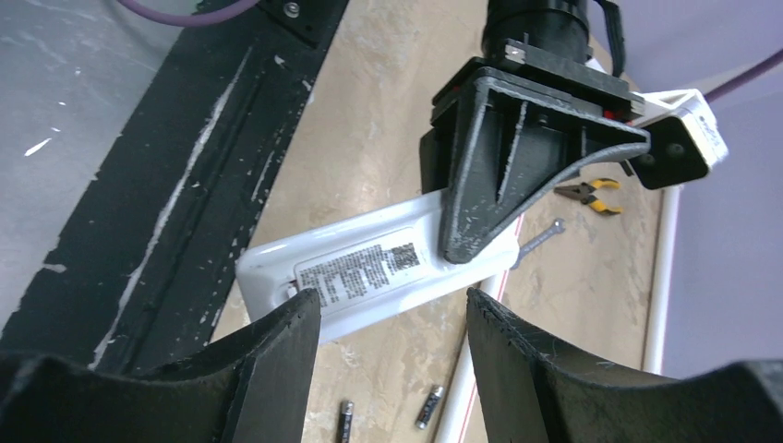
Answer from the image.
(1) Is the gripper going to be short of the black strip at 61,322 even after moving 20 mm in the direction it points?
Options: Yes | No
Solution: Yes
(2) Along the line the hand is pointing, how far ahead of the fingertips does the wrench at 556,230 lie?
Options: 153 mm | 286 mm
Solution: 286 mm
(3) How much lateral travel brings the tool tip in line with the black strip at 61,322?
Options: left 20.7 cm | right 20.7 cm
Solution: left 20.7 cm
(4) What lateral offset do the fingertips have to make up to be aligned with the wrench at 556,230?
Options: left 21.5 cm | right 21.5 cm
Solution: right 21.5 cm
